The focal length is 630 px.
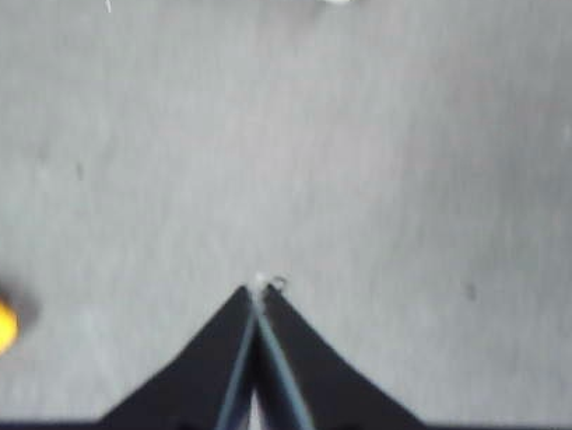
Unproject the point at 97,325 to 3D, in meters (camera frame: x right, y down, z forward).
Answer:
(-0.110, 0.064, 0.367)

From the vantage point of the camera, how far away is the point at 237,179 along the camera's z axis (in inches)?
15.47

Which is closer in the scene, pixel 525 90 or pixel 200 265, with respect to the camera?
pixel 200 265

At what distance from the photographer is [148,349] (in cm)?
36.7

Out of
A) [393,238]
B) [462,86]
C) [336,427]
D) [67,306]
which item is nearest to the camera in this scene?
[336,427]

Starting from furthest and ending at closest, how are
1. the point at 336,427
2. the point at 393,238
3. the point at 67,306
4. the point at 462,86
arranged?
1. the point at 462,86
2. the point at 393,238
3. the point at 67,306
4. the point at 336,427

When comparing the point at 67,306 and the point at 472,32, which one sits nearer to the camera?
the point at 67,306

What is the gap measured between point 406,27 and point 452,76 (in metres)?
0.046

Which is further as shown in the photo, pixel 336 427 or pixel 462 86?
pixel 462 86

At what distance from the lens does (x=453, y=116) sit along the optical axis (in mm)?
415

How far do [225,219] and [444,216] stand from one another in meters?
0.136

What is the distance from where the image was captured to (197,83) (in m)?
0.404

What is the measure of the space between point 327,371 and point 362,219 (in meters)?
0.304

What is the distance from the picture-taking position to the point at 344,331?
14.94 inches

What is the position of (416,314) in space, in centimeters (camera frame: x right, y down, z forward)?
(7.7, 5.9, 38.5)

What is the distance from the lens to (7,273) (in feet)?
1.205

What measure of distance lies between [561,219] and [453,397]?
0.131 metres

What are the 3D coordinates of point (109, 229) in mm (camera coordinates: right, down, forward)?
(-107, 9, 379)

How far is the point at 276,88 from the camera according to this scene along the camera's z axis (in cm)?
40.8

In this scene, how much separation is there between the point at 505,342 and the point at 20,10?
370mm

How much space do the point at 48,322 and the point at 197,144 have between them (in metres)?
0.138

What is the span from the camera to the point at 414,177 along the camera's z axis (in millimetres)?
404

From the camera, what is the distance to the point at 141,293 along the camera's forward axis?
373 millimetres
